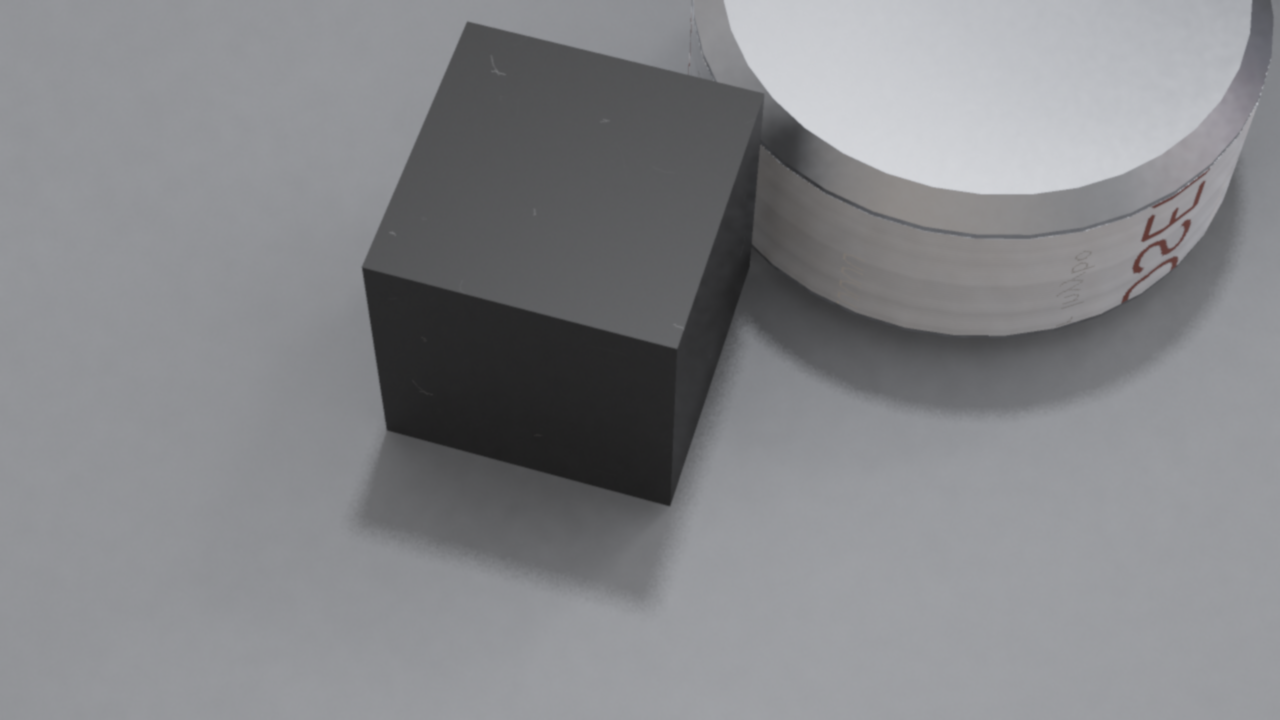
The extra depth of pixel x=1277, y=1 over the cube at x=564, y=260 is 8 cm.
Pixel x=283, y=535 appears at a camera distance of 36 cm.
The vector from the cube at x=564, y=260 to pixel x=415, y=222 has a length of 2 cm.
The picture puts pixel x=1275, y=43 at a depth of 40 cm.
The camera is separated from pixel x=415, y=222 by 33 cm.
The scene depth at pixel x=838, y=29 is 36 cm.
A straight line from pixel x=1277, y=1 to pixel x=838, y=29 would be 9 cm long.
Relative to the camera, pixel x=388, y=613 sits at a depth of 35 cm.
